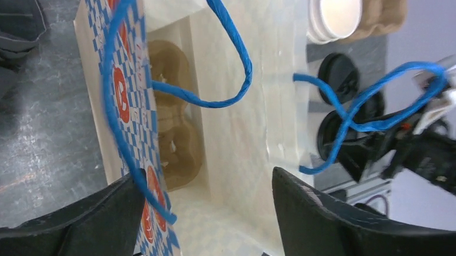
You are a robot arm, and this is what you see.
**Question:** Between the checkered paper bag near (206, 249) and the dark grey cloth near (1, 25), which sits closer to the tool tip?
**Answer:** The checkered paper bag

**Question:** Checking alignment with the lid near (338, 71): does the arm go left or right?
**Answer:** Right

**Question:** Would a 0.1m advance of the TCP along its approach vector fall short of the lid near (338, 71)? Answer yes or no.
**Answer:** Yes

